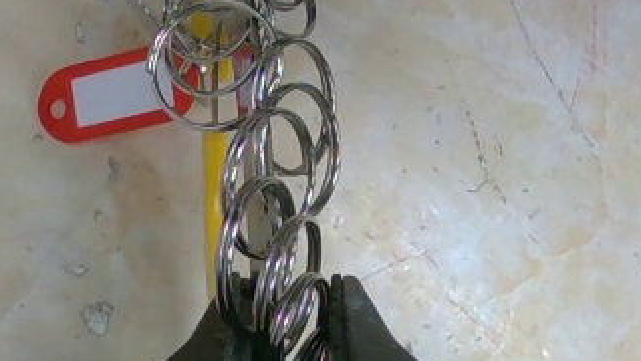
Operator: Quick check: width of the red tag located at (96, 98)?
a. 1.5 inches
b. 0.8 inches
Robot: b. 0.8 inches
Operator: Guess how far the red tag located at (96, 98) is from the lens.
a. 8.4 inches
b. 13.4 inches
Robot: a. 8.4 inches
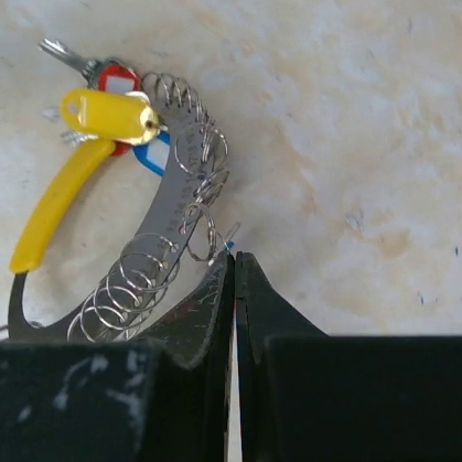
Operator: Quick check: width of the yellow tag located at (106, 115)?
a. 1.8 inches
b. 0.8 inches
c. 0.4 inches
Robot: b. 0.8 inches
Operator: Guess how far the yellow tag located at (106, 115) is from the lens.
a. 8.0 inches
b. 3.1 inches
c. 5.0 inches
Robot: a. 8.0 inches
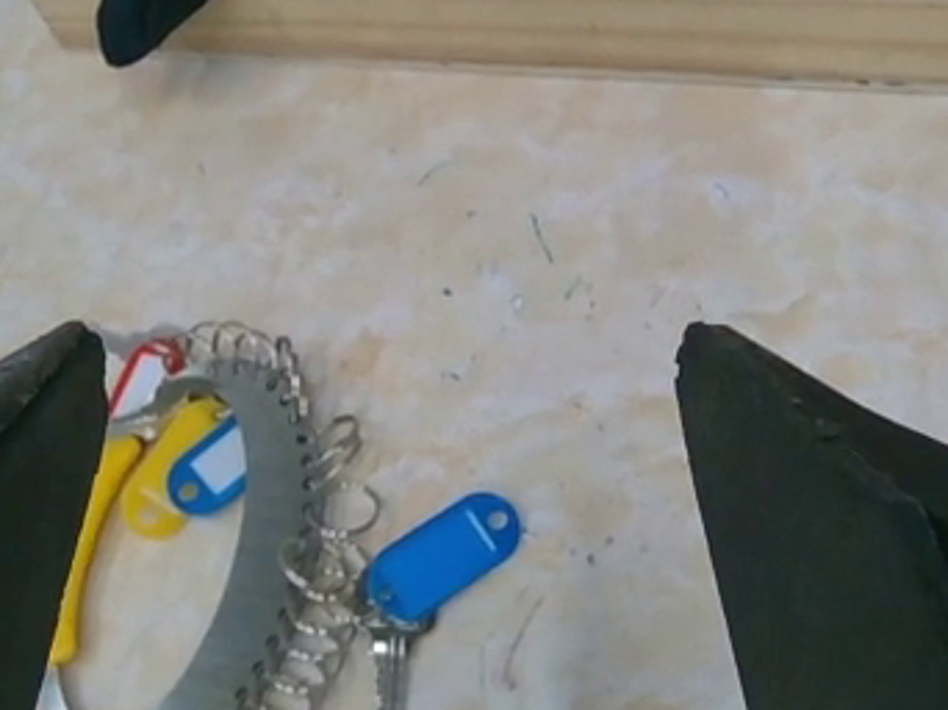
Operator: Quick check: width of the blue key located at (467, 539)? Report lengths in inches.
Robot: 0.8 inches
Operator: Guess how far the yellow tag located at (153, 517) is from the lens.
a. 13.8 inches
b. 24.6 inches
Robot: a. 13.8 inches
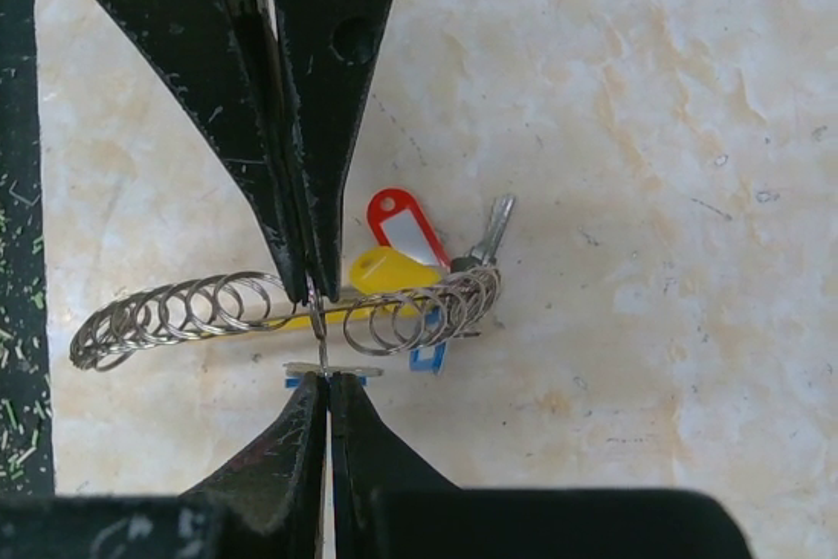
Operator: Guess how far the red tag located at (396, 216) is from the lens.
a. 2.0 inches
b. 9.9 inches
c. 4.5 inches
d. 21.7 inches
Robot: b. 9.9 inches
